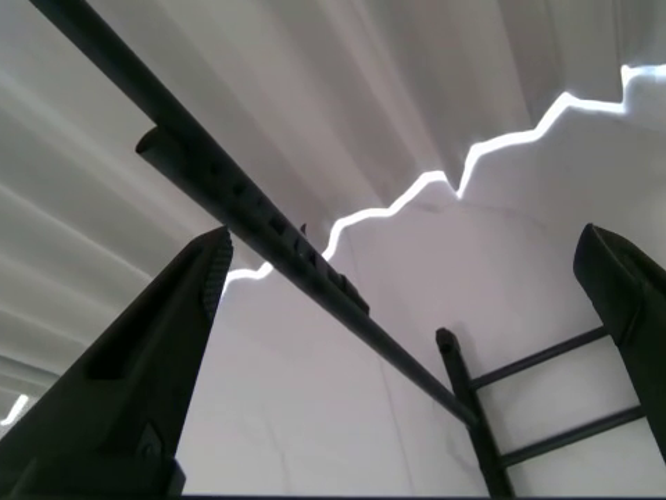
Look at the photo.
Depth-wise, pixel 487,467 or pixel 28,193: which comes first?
Pixel 487,467
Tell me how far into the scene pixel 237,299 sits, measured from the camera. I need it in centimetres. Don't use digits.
One hundred twenty-seven centimetres
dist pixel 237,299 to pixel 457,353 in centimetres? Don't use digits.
Sixty-six centimetres
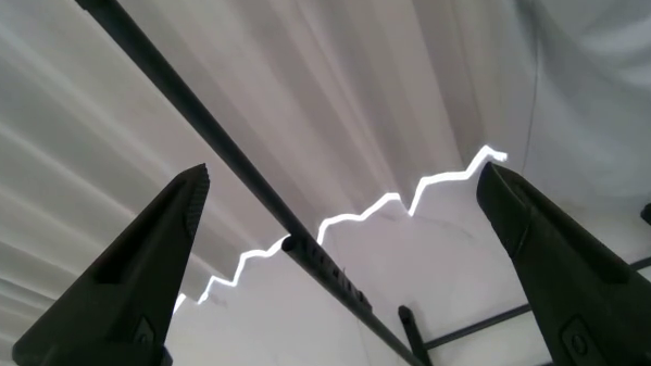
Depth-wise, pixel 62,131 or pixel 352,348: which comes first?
Pixel 62,131
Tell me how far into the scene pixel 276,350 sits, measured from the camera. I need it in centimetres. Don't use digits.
One hundred fourteen centimetres
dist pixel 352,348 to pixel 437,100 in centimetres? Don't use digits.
Seventy-nine centimetres
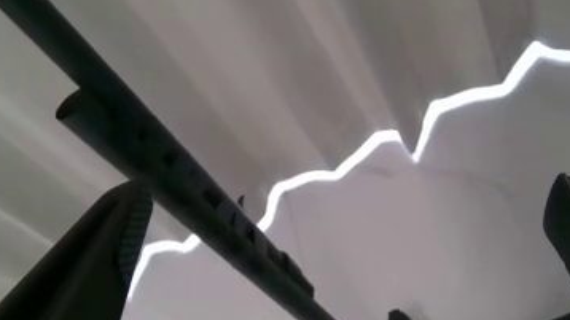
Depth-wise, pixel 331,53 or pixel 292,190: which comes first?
Pixel 331,53
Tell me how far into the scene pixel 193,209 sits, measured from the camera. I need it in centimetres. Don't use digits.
Thirty-six centimetres
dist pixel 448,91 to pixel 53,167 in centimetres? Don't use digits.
Eighty-three centimetres
